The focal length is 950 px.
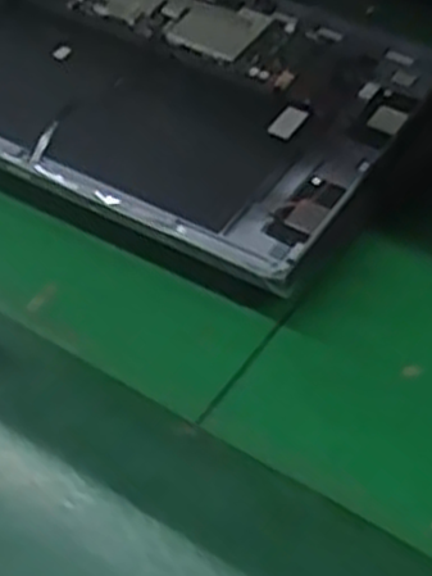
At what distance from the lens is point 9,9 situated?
484mm

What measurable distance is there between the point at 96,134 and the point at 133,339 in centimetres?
10.0

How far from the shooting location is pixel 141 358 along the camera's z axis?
0.362 metres

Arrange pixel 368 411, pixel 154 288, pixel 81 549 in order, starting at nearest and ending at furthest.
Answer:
pixel 81 549, pixel 368 411, pixel 154 288

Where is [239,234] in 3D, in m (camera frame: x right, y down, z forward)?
(0.009, -0.021, 0.379)

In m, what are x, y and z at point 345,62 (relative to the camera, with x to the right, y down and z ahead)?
(0.060, -0.104, 0.461)

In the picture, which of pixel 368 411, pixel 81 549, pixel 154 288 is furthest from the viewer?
pixel 154 288

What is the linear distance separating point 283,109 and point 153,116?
0.058m

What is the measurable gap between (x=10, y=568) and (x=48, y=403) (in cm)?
6.4

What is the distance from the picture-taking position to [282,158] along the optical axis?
1.351 feet

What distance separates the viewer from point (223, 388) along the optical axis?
0.356 m

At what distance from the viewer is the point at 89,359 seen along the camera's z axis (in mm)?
352

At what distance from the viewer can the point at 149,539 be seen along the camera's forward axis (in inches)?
12.06

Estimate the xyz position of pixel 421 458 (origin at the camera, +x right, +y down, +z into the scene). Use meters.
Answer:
(0.074, 0.061, 0.338)

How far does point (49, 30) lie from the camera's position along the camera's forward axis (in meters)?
0.470

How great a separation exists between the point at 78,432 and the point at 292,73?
210 mm

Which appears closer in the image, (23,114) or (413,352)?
(413,352)

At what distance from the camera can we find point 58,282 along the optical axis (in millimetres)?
387

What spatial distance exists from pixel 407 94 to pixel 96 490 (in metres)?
0.235

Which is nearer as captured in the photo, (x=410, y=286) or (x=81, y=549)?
(x=81, y=549)

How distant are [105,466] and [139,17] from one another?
9.76 inches

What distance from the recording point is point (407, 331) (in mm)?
377
